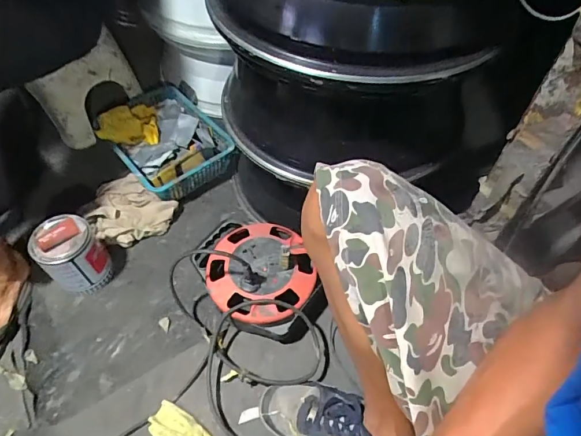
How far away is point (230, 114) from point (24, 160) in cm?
54.2

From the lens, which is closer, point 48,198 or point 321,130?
point 321,130

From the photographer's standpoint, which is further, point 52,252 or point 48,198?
point 48,198

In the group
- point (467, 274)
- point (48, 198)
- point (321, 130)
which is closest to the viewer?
point (467, 274)

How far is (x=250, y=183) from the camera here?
2.956 ft

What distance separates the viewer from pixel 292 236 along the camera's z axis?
0.79m

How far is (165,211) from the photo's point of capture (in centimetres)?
88.7

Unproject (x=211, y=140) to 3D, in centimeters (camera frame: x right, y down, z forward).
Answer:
(-19.2, -18.8, 97.7)

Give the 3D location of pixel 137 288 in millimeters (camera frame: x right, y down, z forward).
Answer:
(-308, 142, 807)

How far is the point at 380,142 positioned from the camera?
0.62m

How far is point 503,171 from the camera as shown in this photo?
45.8 cm

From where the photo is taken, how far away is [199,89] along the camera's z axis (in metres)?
1.09

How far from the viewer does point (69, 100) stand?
0.93m

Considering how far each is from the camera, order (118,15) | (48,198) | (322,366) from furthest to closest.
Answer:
(118,15) > (48,198) > (322,366)

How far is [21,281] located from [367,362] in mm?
688

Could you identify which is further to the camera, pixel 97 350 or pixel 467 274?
pixel 97 350

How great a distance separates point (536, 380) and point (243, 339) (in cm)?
50.7

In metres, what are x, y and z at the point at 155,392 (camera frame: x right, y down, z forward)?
(-0.231, 0.300, 0.687)

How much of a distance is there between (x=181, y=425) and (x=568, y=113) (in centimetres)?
67.6

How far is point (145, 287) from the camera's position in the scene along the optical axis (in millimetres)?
807

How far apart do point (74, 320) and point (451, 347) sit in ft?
2.27

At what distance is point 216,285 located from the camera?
2.379 ft

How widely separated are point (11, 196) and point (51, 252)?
122mm
